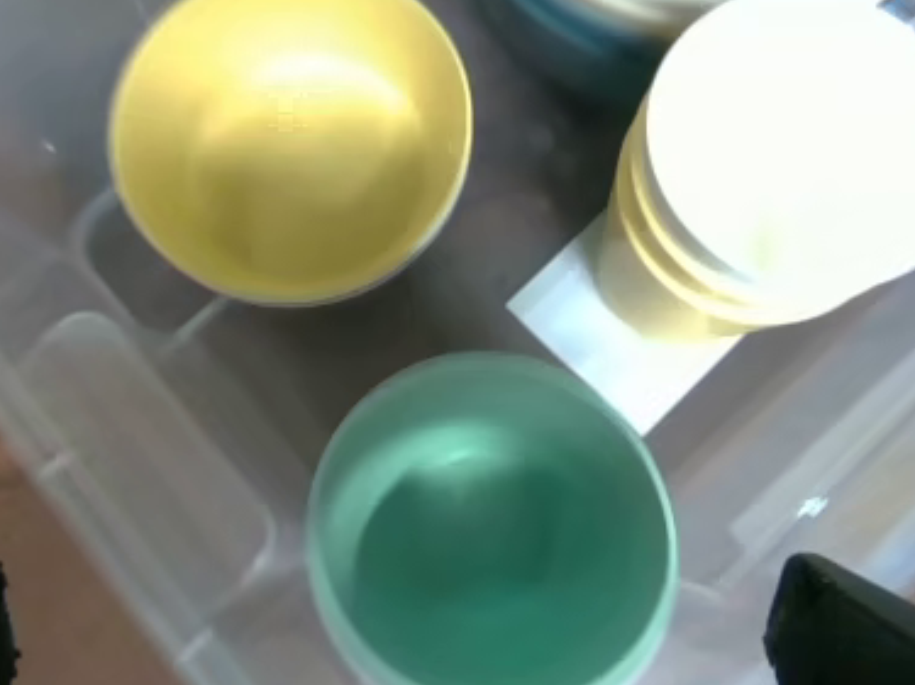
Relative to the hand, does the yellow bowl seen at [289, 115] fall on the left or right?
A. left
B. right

A

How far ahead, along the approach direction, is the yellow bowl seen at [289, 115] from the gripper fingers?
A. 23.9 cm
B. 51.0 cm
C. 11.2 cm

A

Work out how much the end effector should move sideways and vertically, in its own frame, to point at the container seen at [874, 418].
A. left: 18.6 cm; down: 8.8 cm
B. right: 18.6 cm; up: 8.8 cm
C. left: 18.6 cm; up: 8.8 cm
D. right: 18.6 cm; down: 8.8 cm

D

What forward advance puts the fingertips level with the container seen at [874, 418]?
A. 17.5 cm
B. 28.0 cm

A

